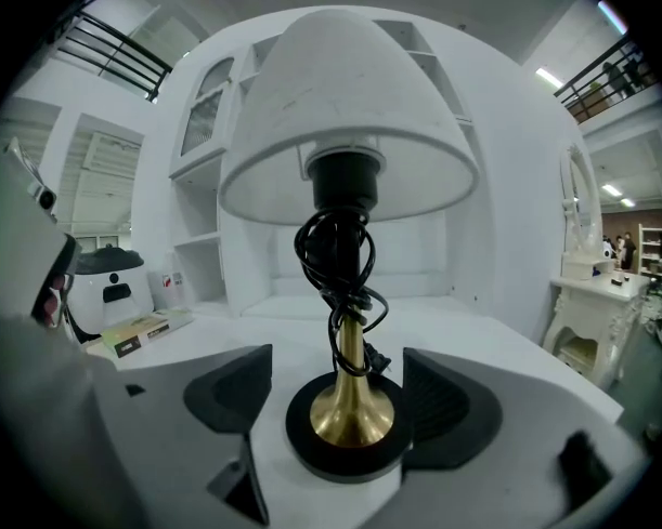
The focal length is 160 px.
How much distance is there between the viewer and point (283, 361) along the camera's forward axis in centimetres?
25.1

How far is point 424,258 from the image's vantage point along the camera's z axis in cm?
56.0

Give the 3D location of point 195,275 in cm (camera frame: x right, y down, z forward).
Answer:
(-53.5, 4.1, 53.9)

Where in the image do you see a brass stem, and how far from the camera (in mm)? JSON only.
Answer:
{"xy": [352, 392], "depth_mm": 117}

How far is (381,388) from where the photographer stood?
156 millimetres

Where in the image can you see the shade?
(347, 121)

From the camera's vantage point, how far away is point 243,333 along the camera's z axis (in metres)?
0.345

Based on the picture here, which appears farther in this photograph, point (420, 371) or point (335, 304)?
point (335, 304)

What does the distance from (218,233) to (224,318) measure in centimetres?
25.5

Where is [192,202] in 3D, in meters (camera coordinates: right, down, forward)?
(-0.566, -0.254, 0.529)

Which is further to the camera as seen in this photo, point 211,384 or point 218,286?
point 218,286

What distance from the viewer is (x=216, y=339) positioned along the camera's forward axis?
31.3 centimetres

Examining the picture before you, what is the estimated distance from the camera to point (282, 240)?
64.9cm

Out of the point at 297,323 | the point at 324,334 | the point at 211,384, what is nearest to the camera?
the point at 211,384

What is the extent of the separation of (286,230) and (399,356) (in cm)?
57.6

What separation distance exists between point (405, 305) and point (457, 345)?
0.233 m

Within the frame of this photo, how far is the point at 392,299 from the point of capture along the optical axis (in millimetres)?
545

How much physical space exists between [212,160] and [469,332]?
2.731 ft

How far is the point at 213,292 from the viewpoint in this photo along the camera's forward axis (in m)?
0.631
